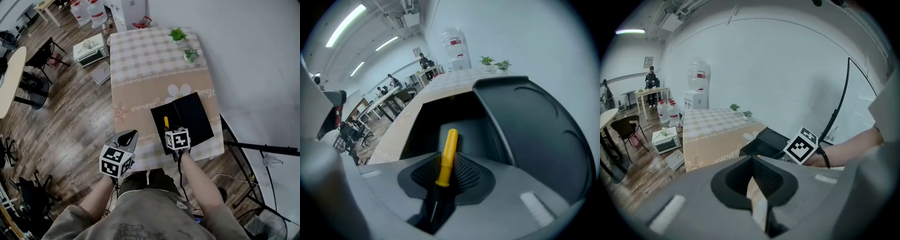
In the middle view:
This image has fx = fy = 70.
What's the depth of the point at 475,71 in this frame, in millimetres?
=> 447
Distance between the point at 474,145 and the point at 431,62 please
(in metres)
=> 4.621
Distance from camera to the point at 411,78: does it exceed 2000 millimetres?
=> yes
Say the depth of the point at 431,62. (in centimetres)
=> 332.2
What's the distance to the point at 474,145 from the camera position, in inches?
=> 5.4
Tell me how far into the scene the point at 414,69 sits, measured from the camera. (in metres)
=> 3.589
